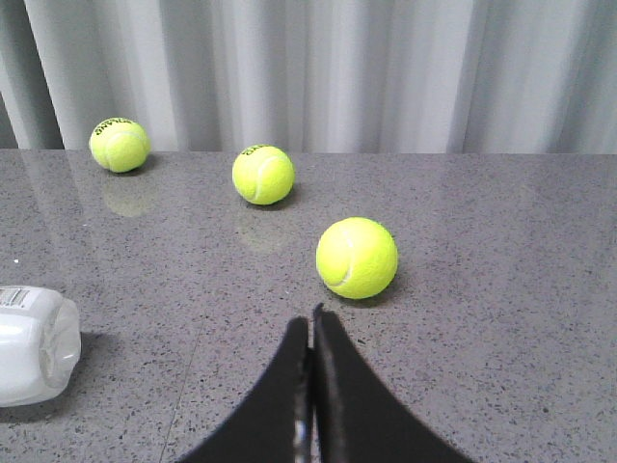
How wide is the tennis ball seen at (357, 250), so I know how far to open the claw in m?
~0.065 metres
What's the distance to the tennis ball seen at (357, 250) from the camera position in m?
~0.364 metres
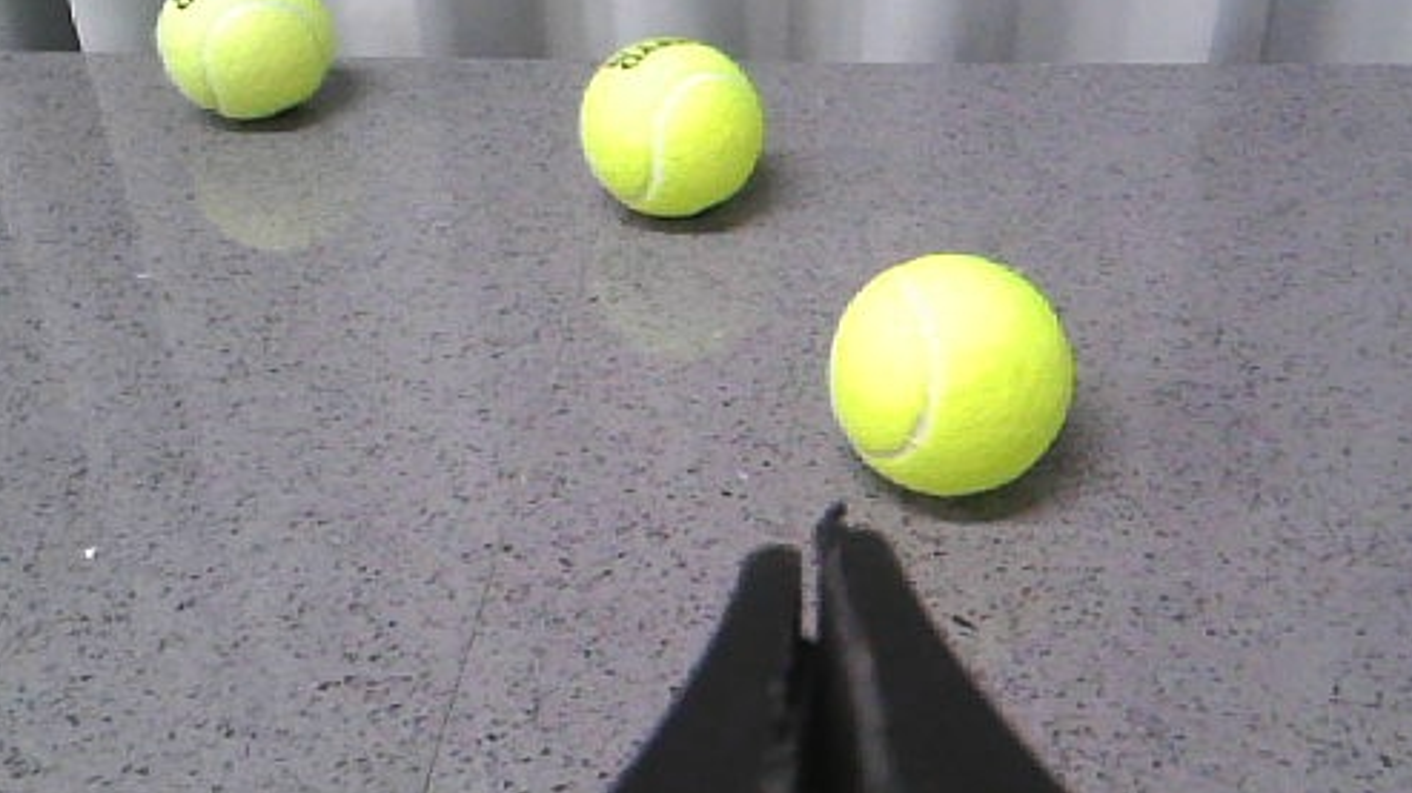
What's the distance to the tennis ball seen at (952, 365) from the camera position in m?
~0.363 metres
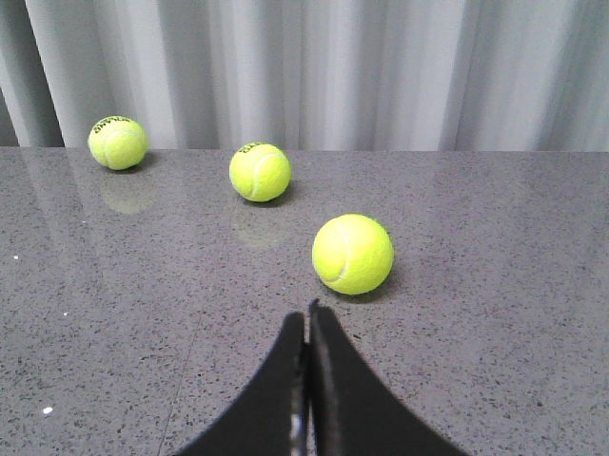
What's the distance to the tennis ball seen at (352, 246) from the camera position in m?
~0.363 metres
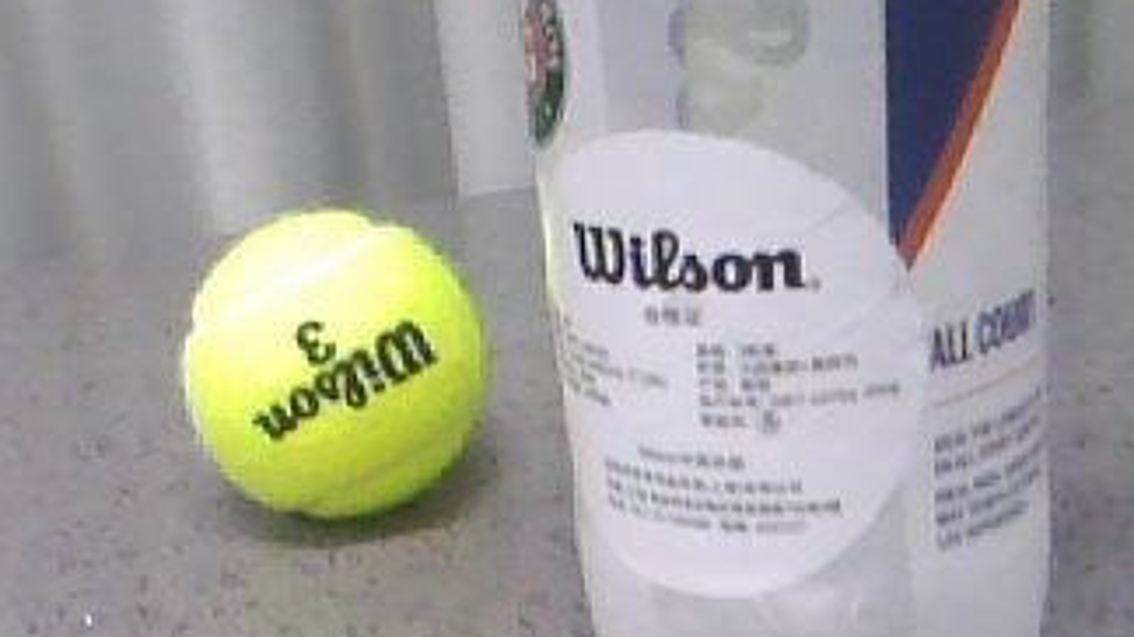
What's the distance to the tennis ball seen at (337, 348) from the camera position in m?
~0.356 metres
